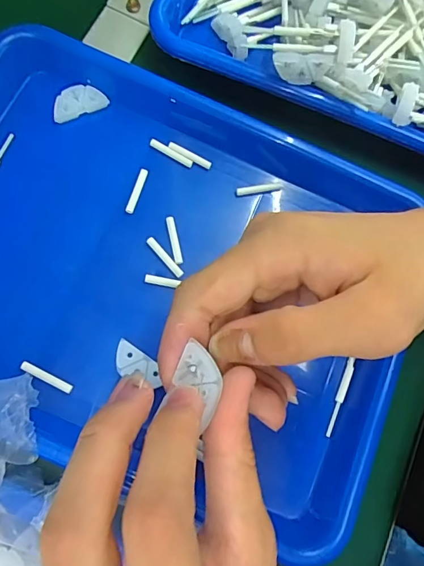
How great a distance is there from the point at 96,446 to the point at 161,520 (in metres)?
0.030

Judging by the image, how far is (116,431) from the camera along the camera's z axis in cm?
13.7

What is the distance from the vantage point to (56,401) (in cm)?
26.6

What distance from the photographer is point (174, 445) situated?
13.3 cm

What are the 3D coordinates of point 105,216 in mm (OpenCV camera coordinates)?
(-73, -45, 298)

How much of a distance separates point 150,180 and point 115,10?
0.150 meters

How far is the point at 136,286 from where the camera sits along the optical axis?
29.1 centimetres

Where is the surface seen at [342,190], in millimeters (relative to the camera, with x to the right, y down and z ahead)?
(93, -67, 312)

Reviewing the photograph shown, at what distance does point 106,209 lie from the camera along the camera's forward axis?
300mm

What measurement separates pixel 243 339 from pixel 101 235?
0.543 feet

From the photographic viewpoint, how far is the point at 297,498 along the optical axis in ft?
0.877

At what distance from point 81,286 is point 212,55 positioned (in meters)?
0.185

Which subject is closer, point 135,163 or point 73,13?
point 135,163

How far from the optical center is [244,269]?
6.49 inches

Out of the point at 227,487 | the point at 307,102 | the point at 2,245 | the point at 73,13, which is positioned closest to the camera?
the point at 227,487

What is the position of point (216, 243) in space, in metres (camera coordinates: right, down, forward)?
(0.003, -0.028, 0.304)

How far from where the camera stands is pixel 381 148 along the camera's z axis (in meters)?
0.322

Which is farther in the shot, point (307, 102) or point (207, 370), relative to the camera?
point (307, 102)

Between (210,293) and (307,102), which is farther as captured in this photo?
(307,102)

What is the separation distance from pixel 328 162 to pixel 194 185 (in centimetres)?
9.5

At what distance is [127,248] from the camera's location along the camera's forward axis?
0.969 ft

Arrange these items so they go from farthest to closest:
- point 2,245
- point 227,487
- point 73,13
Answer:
point 73,13 > point 2,245 > point 227,487

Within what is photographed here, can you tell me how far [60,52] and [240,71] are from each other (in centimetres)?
12.4
